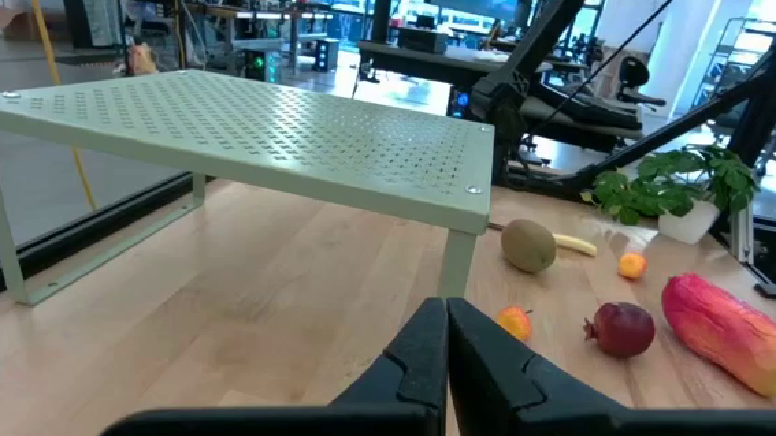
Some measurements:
Q: Sweeping right in the camera image, does the gripper travel away from or toward the mango?
A: toward
Q: In an upside-down mirrored copy of this picture, flipped only top to bottom, which half holds the mango: left or right?
A: right
Q: If the rack at [247, 122] were pushed to the right in the image, would it end up nearer the photo's centre?
A: yes
